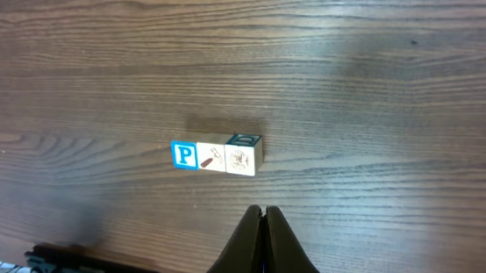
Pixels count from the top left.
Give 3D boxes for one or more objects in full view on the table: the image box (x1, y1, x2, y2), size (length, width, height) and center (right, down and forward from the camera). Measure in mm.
- wooden alphabet block: [225, 134, 263, 176]; [32, 31, 30]; [4, 17, 289] mm

